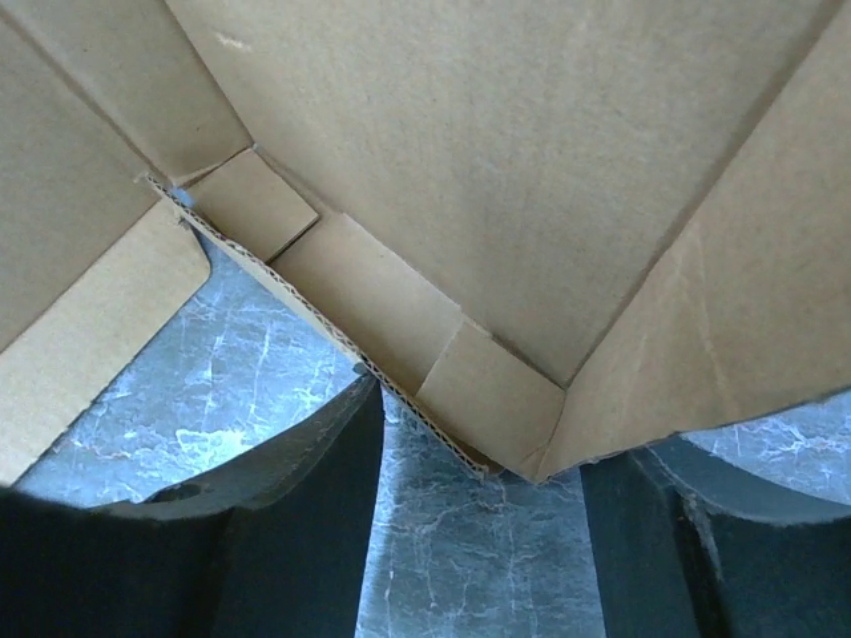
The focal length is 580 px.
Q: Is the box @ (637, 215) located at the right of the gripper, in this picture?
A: Yes
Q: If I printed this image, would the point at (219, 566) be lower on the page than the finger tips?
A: Yes
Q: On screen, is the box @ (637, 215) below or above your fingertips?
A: Above
